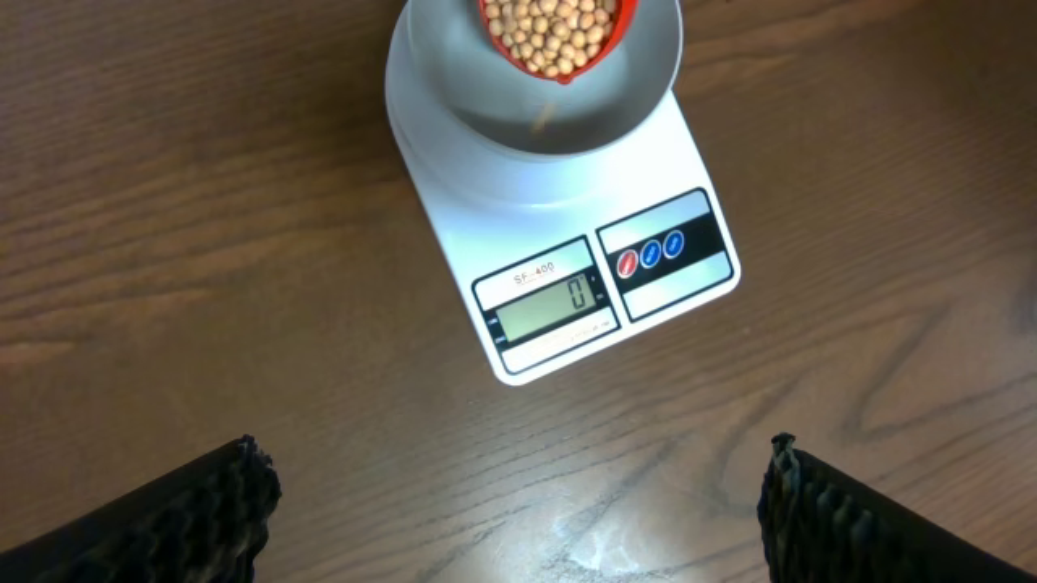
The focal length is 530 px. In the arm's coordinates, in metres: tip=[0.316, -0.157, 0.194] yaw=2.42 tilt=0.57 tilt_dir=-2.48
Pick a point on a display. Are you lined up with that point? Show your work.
Display: at (559, 300)
Where the gripper would land: (478, 387)
Offset right in the picture ≈ 0.042 m
Offset up in the picture ≈ 0.048 m
Picture right, in the arm's axes = (cos(yaw), sin(yaw)) = (cos(2.42), sin(2.42)) = (-0.751, 0.661)
Picture up, in the arm's axes = (-sin(yaw), cos(yaw)) = (-0.661, -0.751)
Move = offset right × picture right + offset up × picture up = 0.042 × (-0.751, 0.661) + 0.048 × (-0.661, -0.751) = (-0.063, -0.008) m
Goal = tip + move = (0.316, -0.157) + (-0.063, -0.008) = (0.253, -0.165) m
Length of the move = √((-0.063)² + (-0.008)²) = 0.064 m
Lined up (within 0.02 m)? 0.064 ≥ 0.02, so no
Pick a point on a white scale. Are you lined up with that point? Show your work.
White scale: at (588, 248)
Where the gripper would land: (478, 387)
Offset right in the picture ≈ 0.057 m
Offset up in the picture ≈ 0.076 m
Picture right, in the arm's axes = (cos(yaw), sin(yaw)) = (cos(2.42), sin(2.42)) = (-0.751, 0.661)
Picture up, in the arm's axes = (-sin(yaw), cos(yaw)) = (-0.661, -0.751)
Move = offset right × picture right + offset up × picture up = 0.057 × (-0.751, 0.661) + 0.076 × (-0.661, -0.751) = (-0.093, -0.019) m
Goal = tip + move = (0.316, -0.157) + (-0.093, -0.019) = (0.223, -0.176) m
Length of the move = √((-0.093)² + (-0.019)²) = 0.095 m
Lined up (within 0.02 m)? 0.095 ≥ 0.02, so no
